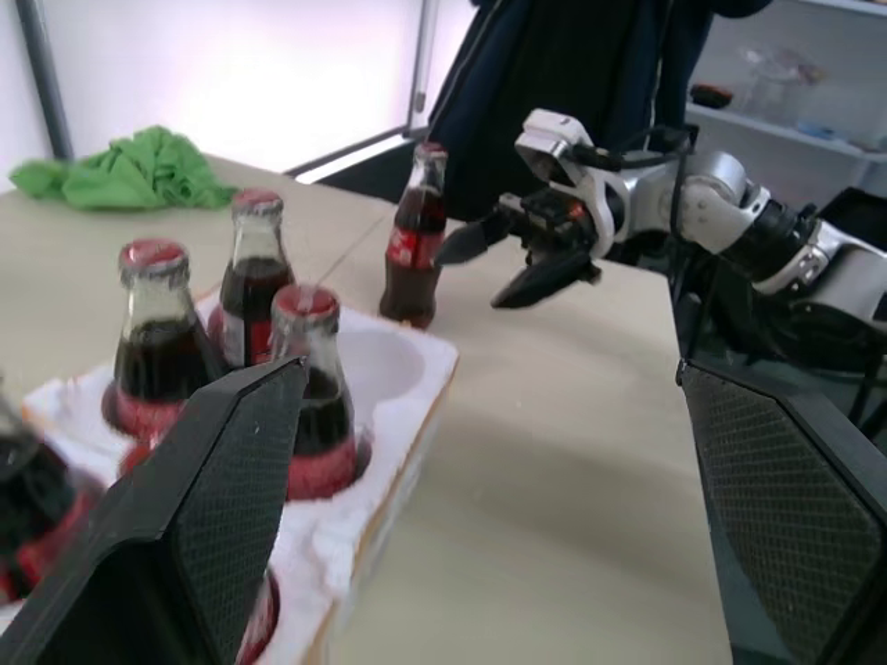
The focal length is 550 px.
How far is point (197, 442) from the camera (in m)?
0.067
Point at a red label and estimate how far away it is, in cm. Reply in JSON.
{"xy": [410, 250], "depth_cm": 49.6}
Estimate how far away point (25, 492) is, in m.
0.198
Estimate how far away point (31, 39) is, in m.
0.860
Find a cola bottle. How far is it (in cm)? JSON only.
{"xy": [306, 311], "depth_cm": 23.1}
